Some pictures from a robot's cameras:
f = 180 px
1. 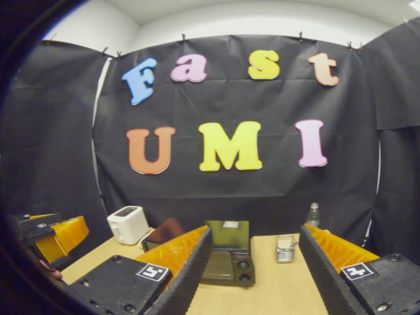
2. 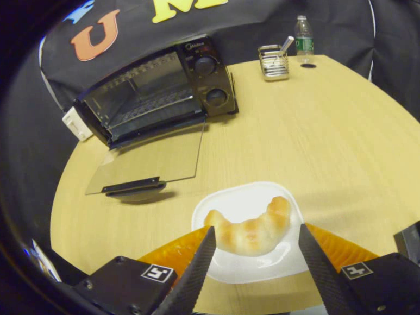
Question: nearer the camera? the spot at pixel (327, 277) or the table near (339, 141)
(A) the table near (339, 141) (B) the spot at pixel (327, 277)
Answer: B

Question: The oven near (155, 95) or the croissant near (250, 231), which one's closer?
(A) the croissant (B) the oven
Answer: A

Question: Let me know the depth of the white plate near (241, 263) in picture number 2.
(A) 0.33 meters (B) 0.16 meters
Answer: B

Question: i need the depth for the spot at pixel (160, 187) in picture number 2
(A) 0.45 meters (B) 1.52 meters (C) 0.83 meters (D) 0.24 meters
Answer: D

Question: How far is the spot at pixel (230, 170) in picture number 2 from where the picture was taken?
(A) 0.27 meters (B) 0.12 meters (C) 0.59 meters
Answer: A

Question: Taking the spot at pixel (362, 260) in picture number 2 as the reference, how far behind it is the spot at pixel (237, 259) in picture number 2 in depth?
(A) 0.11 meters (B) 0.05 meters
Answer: A

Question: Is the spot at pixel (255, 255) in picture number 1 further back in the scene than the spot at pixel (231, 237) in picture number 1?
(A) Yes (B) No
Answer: A

